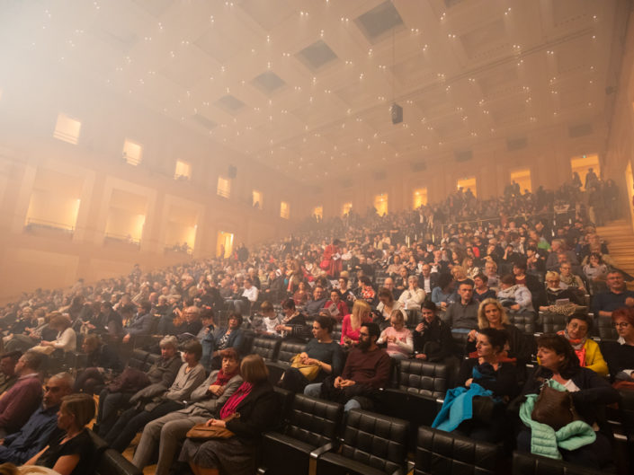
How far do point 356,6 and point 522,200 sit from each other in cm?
870

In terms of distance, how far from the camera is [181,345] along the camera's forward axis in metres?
4.45

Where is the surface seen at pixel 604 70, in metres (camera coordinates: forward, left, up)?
(10.09, -8.98, 5.22)

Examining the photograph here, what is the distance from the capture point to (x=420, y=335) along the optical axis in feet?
11.5

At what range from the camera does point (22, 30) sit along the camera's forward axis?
33.8 feet

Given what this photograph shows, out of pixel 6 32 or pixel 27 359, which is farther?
pixel 6 32

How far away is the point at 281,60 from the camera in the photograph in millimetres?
11273

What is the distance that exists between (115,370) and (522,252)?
7.81 metres

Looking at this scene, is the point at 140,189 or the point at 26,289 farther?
the point at 140,189

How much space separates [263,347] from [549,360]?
3082mm

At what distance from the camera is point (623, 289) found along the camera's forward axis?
3809 mm

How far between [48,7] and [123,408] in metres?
12.5

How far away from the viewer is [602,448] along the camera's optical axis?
1777mm

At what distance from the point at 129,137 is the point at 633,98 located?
17.8 metres

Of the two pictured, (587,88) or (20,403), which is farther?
(587,88)

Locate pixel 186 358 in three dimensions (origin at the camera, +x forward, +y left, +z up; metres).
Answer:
(3.29, 1.33, -1.23)

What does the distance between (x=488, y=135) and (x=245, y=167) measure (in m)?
12.8

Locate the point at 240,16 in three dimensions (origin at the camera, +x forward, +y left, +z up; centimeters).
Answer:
(966, 228, 660)

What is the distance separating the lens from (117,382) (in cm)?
325

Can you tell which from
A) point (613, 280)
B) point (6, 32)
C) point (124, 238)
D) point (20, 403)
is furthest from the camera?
point (124, 238)

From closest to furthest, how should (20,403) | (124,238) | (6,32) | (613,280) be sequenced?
(20,403)
(613,280)
(6,32)
(124,238)

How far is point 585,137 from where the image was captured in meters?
13.0

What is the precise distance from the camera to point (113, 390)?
3.17 metres
